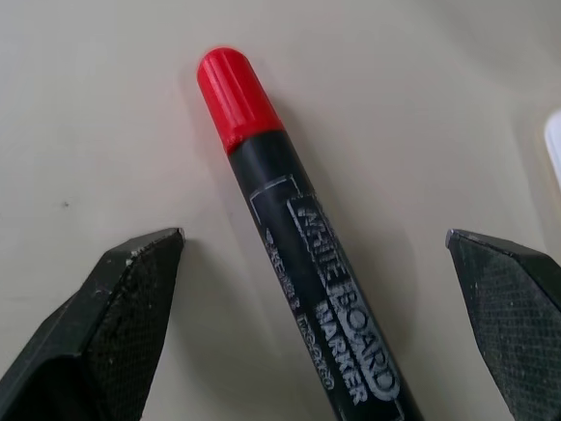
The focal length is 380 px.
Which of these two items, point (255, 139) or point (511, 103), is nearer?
point (255, 139)

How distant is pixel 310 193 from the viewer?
94 mm

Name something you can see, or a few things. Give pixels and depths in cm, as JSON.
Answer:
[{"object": "red marker", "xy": [292, 270], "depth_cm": 8.8}]

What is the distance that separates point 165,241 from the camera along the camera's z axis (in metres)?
0.08

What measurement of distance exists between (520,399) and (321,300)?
0.134 ft

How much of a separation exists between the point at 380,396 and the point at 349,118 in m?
0.08

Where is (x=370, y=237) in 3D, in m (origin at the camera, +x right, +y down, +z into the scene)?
(0.025, 0.008, 0.109)

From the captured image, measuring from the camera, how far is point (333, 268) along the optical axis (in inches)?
3.41

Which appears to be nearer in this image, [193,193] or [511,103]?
[193,193]

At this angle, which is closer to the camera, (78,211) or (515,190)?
(78,211)

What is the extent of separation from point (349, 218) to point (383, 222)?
1.0 centimetres

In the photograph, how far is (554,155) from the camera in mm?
132

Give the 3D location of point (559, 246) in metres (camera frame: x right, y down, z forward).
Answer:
(0.090, 0.012, 0.122)

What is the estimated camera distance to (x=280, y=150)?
0.317 feet

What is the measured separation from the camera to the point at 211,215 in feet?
0.34

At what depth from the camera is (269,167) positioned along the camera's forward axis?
0.09 meters

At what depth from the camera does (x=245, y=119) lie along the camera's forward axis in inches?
3.89
